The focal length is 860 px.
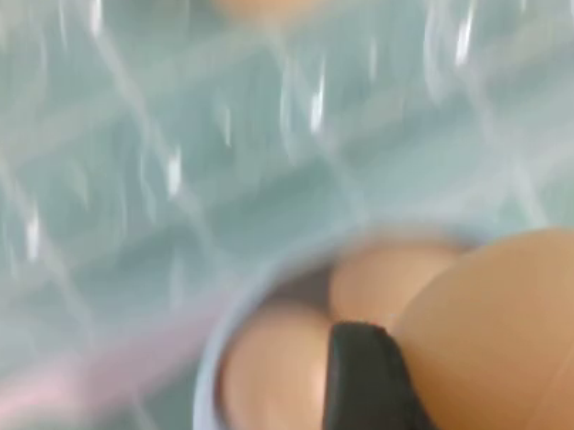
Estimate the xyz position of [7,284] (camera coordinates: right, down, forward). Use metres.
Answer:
(-0.090, 0.023, 0.274)

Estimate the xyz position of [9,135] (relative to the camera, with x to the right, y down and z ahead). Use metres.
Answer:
(-0.087, -0.025, 0.266)

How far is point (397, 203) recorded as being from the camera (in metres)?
0.276

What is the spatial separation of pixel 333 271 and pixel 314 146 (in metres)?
0.040

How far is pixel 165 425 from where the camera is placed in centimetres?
28.4

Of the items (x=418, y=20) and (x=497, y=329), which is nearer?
(x=497, y=329)

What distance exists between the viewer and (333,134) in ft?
0.890

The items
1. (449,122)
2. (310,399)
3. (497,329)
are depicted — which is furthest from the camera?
(449,122)

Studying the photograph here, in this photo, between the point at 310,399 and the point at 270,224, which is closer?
the point at 310,399

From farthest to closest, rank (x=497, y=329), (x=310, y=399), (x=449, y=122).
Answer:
(x=449, y=122) > (x=310, y=399) > (x=497, y=329)

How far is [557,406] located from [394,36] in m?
0.179

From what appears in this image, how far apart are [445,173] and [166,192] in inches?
3.45

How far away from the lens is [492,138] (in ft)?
0.901

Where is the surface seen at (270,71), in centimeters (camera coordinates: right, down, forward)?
(-0.5, -4.4, 26.7)

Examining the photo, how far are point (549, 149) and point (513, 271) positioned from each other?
17.2 centimetres

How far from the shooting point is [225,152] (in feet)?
0.886

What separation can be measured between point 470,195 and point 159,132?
0.100 m

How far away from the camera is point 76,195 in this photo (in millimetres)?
270

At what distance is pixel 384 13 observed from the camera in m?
0.266

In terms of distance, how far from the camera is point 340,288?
0.842 ft

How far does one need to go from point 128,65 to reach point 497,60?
0.371 ft

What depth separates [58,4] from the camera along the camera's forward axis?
0.260m
